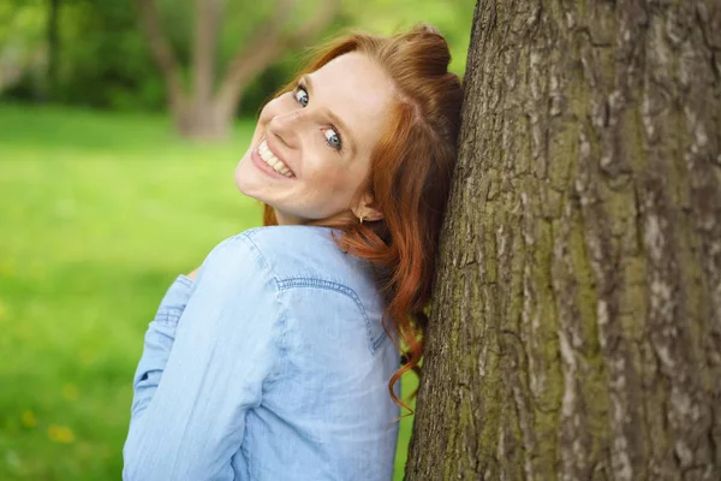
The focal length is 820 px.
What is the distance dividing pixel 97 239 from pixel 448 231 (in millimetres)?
5918

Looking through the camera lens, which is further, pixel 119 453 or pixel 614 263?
pixel 119 453

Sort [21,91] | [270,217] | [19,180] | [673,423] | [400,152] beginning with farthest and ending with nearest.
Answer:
[21,91] > [19,180] > [270,217] > [400,152] > [673,423]

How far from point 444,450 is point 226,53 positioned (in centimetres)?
2807

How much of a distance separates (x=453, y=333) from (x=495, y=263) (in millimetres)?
199

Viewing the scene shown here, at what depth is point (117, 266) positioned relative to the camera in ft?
20.9

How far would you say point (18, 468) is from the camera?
3.35 metres

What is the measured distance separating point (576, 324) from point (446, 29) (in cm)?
2034

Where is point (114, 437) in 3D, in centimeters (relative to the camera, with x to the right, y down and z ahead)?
(-111, 89, 370)

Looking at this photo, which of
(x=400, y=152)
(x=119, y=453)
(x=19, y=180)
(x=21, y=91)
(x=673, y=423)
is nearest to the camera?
(x=673, y=423)

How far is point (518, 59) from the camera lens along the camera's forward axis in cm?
155

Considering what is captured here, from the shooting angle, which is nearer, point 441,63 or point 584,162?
point 584,162

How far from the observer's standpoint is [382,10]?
21.8 m

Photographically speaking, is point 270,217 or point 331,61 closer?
point 331,61

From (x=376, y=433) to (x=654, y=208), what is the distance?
2.89 ft

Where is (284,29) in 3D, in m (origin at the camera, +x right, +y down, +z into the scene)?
(-2.03, -5.61, 21.77)

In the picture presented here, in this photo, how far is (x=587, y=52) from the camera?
144cm

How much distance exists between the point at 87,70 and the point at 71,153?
1740cm

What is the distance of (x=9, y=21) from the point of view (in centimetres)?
2769

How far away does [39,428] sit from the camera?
369 cm

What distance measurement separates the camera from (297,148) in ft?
6.52

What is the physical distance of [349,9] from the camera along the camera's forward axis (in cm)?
2216

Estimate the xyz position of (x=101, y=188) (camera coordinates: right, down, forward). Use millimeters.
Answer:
(-3021, -610, 9539)
